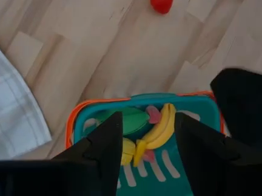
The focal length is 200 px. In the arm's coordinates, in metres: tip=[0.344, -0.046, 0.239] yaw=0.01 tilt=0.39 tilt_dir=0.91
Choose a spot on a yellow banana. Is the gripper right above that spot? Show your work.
Yellow banana: at (159, 131)
Spot straight below the gripper: (110, 98)
Gap right in the picture ≈ 0.096 m
Gap up in the picture ≈ -0.068 m
Picture right, in the arm's axes = (cos(yaw), sin(yaw)) = (cos(0.01), sin(0.01)) = (1.000, 0.010)
Picture up, in the arm's axes = (-sin(yaw), cos(yaw)) = (-0.010, 1.000)
Move = gap right × picture right + gap up × picture up = 0.096 × (1.000, 0.010) + (-0.068) × (-0.010, 1.000) = (0.097, -0.067) m
New position = tip + move = (0.344, -0.046) + (0.097, -0.067) = (0.441, -0.113) m
Length of the move = √(0.097² + (-0.067)²) = 0.118 m
Lined up (within 0.02 m)? 0.118 ≥ 0.02, so no
